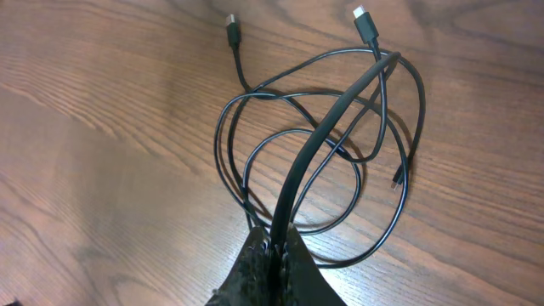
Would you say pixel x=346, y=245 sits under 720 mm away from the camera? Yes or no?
yes
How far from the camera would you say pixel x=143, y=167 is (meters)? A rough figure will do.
0.42 m
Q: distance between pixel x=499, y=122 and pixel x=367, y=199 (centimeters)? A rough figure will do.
14 cm
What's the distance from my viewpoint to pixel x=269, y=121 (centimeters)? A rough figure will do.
34 cm
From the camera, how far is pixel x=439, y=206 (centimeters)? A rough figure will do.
26 cm
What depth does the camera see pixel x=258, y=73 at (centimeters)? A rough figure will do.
35 cm
